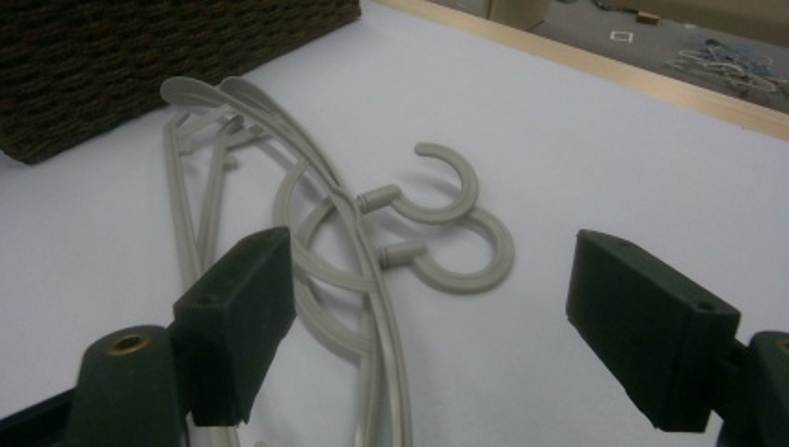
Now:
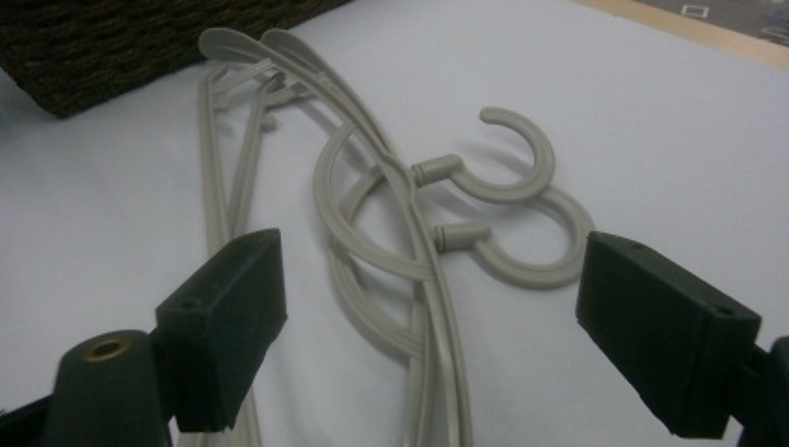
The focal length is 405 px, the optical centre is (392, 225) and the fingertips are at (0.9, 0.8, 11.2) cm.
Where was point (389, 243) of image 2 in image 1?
[341, 263]
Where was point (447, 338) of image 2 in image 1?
[390, 338]
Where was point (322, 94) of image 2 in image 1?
[278, 134]
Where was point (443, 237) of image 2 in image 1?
[386, 255]
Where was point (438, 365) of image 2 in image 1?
[383, 361]
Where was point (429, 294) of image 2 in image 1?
[374, 304]
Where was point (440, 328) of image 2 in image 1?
[383, 331]
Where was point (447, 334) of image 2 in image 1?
[389, 335]
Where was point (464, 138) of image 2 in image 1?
[402, 170]
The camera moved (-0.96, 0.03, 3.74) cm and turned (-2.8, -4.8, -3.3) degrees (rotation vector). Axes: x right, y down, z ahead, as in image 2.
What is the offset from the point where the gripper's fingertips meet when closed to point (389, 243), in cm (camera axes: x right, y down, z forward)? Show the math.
In image 1: (341, 263)
Lens distortion: small
Without the rotation = (341, 263) rotated by (2.8, 4.8, 3.3) degrees = (374, 241)
Disparity in x = 374 - 389 = -15 px
Pixels from centre = 374 - 392 = -18 px
Depth = (focal length * move right - pixels from centre * move ahead) / disparity = (405 * (-0.96) - (-18) * 3.74) / (-15) = (-388.8 - (-67.32)) / (-15) = -321.48 / (-15) = 21.4 cm
Right of the camera = (x - centre x) * depth / focal length = (389 - 392) * 21.4 / 405 = -0.2 cm
Down from the camera = (y - centre y) * depth / focal length = (243 - 225) * 21.4 / 405 = 1.0 cm
Offset = (right, down, depth) - fingertips = (-0.2, 1.0, 21.4) - (0.9, 0.8, 11.2) = (-1.1, 0.2, 10.2) cm
Between the fingers? no
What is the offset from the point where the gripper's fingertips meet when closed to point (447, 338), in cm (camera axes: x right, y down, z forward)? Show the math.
In image 1: (390, 338)
Lens distortion: small
Without the rotation = (390, 338) rotated by (2.8, 4.8, 3.3) degrees = (418, 318)
Disparity in x = 418 - 447 = -29 px
Pixels from centre = 418 - 392 = 26 px
Depth = (focal length * move right - pixels from centre * move ahead) / disparity = (405 * (-0.96) - 26 * 3.74) / (-29) = (-388.8 - 97.24) / (-29) = -486.04 / (-29) = 16.8 cm
Right of the camera = (x - centre x) * depth / focal length = (447 - 392) * 16.8 / 405 = 2.3 cm
Down from the camera = (y - centre y) * depth / focal length = (338 - 225) * 16.8 / 405 = 4.7 cm
Offset = (right, down, depth) - fingertips = (2.3, 4.7, 16.8) - (0.9, 0.8, 11.2) = (1.4, 3.9, 5.6) cm
Between the fingers? no
